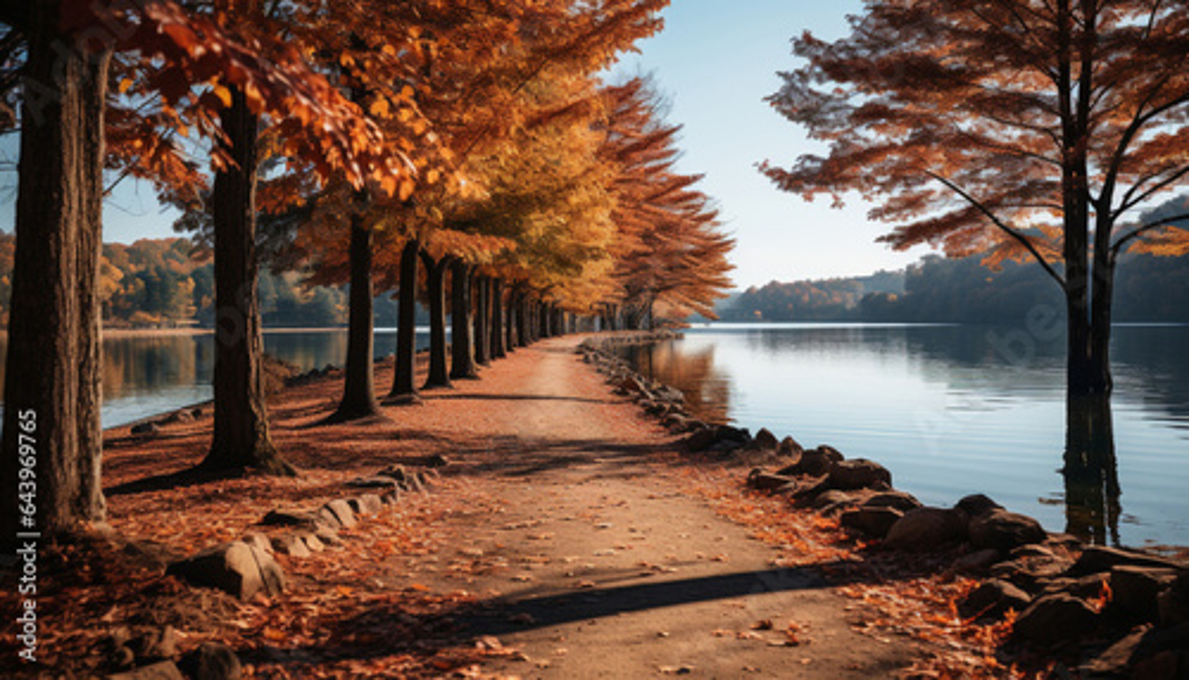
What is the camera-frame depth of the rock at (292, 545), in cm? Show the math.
Edges: (272, 545), (306, 545)
Real size across the view ≈ 27.6 cm
Size in the image = 306 − 272 = 34 px
Focal length ≈ 700 px
Depth = focal length × real size ÷ size in the image = 700 × 27.6 ÷ 34 = 568.2 cm
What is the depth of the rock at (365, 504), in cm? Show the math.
Edges: (350, 506), (380, 497)
Real size across the view ≈ 32.3 cm
Size in the image = √((380 − 350)² + (506 − 497)²) = 31 px
Depth = focal length × real size ÷ size in the image = 700 × 32.3 ÷ 31 = 729.4 cm
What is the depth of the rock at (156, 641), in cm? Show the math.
Edges: (131, 649), (177, 638)
Real size across the view ≈ 24.4 cm
Size in the image = √((177 − 131)² + (649 − 638)²) = 47 px
Depth = focal length × real size ÷ size in the image = 700 × 24.4 ÷ 47 = 363.4 cm
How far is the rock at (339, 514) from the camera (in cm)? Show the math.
Edges: (331, 500), (353, 526)
Real size across the view ≈ 32.6 cm
Size in the image = √((353 − 331)² + (526 − 500)²) = 34 px
Depth = focal length × real size ÷ size in the image = 700 × 32.6 ÷ 34 = 671.2 cm
